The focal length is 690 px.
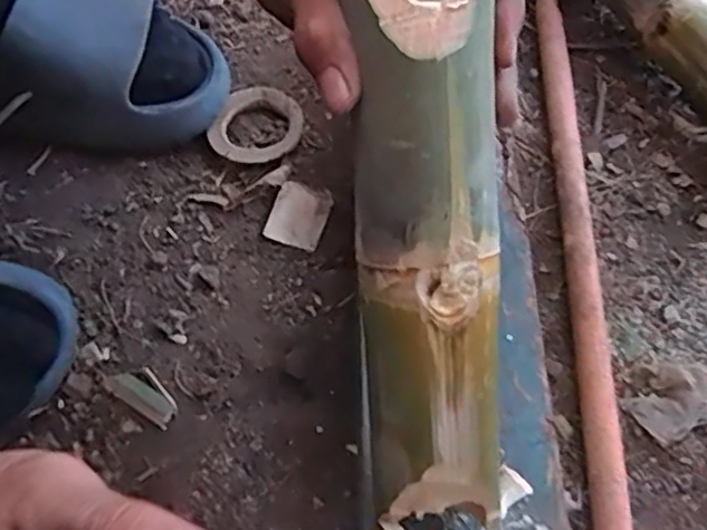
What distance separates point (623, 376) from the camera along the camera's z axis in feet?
1.497

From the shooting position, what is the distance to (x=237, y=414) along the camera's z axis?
448 millimetres

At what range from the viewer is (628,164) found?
534mm

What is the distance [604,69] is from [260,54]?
0.297 meters

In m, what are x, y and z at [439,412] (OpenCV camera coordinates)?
(0.036, 0.061, 0.291)

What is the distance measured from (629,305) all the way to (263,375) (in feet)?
0.844

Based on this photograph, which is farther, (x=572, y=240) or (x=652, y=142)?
(x=652, y=142)

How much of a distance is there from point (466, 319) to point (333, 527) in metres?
0.204

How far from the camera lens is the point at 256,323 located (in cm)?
46.7

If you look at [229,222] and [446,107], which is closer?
[446,107]

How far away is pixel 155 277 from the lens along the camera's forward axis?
48.5cm

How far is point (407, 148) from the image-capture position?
0.255 meters

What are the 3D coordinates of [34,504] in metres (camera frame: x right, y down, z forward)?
(-0.089, 0.067, 0.205)

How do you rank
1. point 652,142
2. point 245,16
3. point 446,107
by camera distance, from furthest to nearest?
point 245,16 > point 652,142 > point 446,107

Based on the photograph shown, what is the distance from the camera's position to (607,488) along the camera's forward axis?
16.07 inches

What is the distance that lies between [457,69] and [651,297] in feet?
1.004

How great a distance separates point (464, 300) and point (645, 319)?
25.5 centimetres

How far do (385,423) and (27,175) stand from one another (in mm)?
355

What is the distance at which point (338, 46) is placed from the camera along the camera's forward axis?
25.7cm

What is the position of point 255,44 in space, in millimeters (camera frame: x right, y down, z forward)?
(-82, -188, 579)

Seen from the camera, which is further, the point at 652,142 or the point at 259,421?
the point at 652,142

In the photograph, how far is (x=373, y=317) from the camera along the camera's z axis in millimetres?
295

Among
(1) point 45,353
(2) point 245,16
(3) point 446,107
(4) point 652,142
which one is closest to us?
(3) point 446,107
